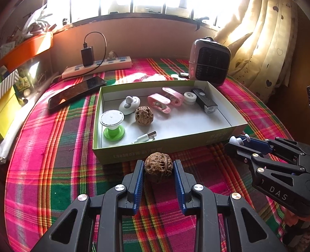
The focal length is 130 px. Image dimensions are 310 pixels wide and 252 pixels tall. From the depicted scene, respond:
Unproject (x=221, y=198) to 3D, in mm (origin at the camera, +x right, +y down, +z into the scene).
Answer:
(44, 48, 65)

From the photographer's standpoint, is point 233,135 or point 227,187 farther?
point 233,135

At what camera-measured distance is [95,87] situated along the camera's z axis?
271mm

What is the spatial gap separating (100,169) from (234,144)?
17.6 centimetres

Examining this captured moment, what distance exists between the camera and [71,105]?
0.774 feet

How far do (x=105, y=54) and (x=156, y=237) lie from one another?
616 mm

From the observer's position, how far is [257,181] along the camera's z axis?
77 mm

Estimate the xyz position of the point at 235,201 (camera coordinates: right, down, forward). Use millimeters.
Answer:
(50, 46, 55)

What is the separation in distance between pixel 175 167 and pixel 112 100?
198 millimetres

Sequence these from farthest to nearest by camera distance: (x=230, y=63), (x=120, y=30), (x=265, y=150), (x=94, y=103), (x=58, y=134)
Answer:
(x=230, y=63) → (x=120, y=30) → (x=94, y=103) → (x=58, y=134) → (x=265, y=150)

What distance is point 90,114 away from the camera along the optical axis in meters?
0.219

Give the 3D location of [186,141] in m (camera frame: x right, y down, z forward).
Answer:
(0.041, 0.019, 0.157)

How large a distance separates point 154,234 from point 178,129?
0.158 meters

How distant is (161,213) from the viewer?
114 millimetres

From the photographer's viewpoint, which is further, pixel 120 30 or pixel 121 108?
pixel 120 30

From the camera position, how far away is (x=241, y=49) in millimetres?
475

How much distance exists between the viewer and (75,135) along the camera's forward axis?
181mm

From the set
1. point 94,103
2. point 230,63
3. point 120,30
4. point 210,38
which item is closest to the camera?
point 94,103

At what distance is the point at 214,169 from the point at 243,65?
2.060ft

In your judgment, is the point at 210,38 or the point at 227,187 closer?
the point at 227,187

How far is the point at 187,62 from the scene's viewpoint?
19.99 inches

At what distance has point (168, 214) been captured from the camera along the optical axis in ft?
0.373

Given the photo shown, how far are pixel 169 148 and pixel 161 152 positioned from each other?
0.48 inches
